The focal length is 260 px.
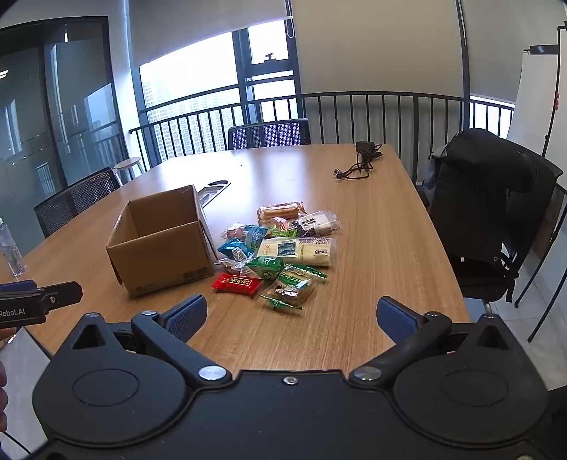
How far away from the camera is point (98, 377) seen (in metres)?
0.04

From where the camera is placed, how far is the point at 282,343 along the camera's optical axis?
28.8 centimetres

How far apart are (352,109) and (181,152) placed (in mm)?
1590

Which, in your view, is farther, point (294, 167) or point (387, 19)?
point (387, 19)

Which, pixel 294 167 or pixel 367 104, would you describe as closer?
pixel 294 167

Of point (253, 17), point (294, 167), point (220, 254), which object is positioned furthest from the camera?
point (253, 17)

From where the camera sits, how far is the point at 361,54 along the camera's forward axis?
5.128 ft

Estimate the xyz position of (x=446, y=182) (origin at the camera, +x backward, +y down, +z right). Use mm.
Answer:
(-634, -142, 431)

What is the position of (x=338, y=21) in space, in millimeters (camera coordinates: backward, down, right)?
(-1478, -1590, 351)

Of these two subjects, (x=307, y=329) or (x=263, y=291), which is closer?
(x=307, y=329)

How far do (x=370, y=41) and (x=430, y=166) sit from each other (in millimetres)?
1450

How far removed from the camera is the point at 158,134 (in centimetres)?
224.6

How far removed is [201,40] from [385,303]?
2.54 m

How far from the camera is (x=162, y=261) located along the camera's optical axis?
1.189ft

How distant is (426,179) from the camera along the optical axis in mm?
750

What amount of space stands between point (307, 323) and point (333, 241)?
0.496 ft

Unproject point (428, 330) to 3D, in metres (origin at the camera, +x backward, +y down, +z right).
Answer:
(-0.075, 0.032, 0.045)

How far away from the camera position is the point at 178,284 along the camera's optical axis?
39.5cm

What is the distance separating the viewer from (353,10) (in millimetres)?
1399

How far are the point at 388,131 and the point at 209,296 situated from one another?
5.962ft

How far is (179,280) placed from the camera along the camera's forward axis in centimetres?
39.0

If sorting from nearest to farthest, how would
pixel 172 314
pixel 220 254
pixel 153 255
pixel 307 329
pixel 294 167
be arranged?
pixel 172 314
pixel 307 329
pixel 153 255
pixel 220 254
pixel 294 167

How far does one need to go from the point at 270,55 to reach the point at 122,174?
1.70 metres
